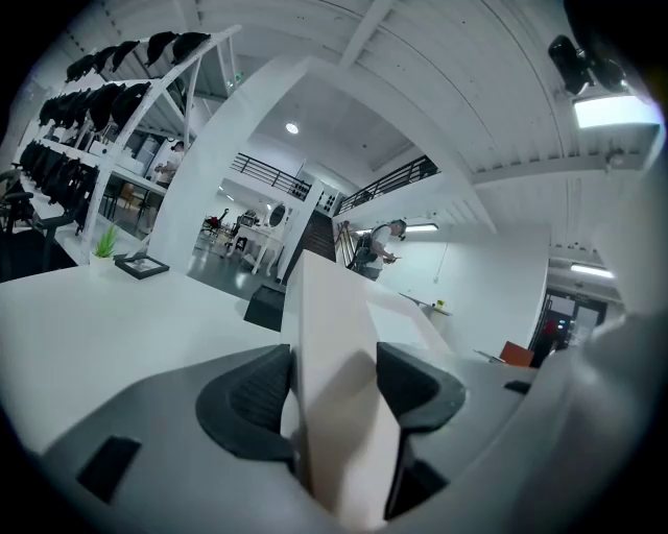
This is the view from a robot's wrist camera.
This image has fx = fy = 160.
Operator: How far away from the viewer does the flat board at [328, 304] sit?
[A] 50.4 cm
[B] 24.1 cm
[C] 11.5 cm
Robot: C
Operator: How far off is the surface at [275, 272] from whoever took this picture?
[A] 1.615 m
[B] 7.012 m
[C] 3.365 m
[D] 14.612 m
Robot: C
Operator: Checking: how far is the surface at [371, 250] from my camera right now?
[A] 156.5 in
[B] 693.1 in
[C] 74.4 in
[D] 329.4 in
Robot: C
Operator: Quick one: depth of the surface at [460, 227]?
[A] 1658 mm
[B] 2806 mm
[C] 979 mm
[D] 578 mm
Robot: B
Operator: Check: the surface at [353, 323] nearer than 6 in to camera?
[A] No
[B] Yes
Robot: B
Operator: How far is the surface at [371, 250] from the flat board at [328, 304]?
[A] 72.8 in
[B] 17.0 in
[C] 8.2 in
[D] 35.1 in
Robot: A
